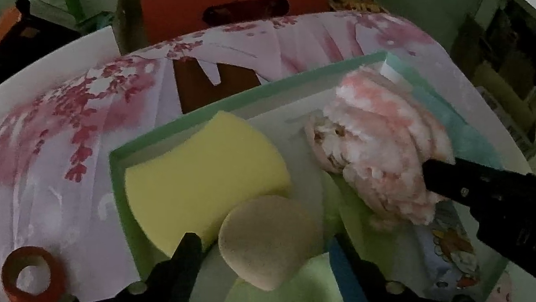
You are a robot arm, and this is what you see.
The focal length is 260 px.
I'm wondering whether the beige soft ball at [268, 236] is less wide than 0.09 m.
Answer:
Yes.
